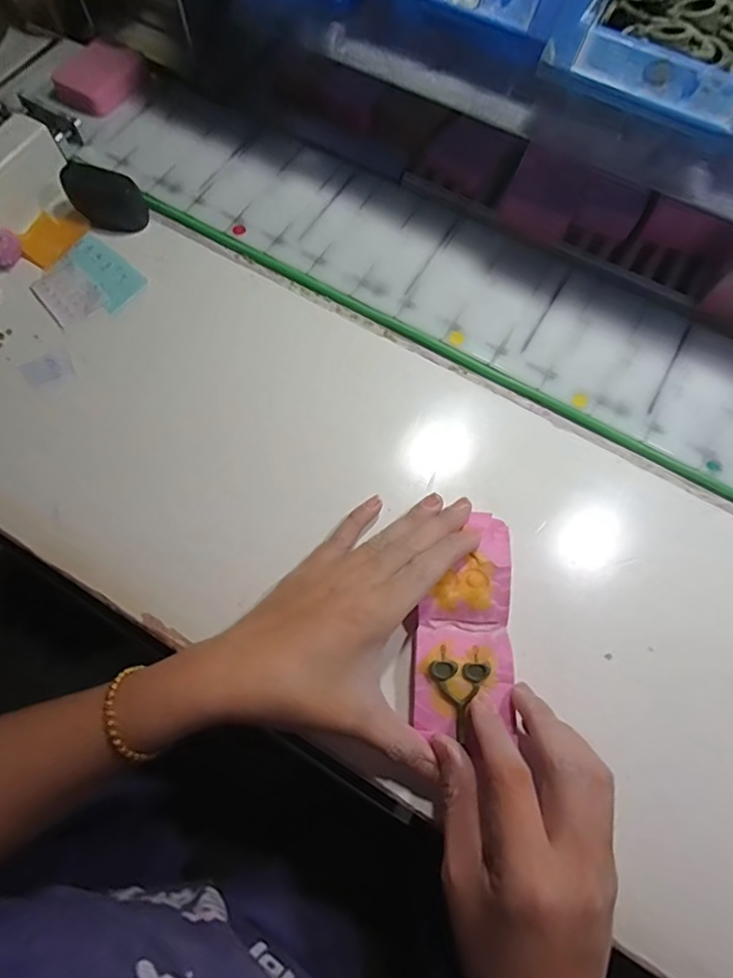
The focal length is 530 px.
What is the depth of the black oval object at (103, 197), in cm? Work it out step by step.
Opposite edges: (60, 184), (149, 210)
Physical size ≈ 7.0 cm
Size in pixels = √((149 - 60)² + (210 - 184)²) = 93 px
Distance = focal length × physical size / size in pixels = 530 × 7.0 / 93 = 39.9 cm
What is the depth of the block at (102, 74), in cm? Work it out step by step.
Opposite edges: (51, 78), (140, 78)
Physical size ≈ 7.4 cm
Size in pixels = 140 - 51 = 89 px
Distance = focal length × physical size / size in pixels = 530 × 7.4 / 89 = 44.1 cm
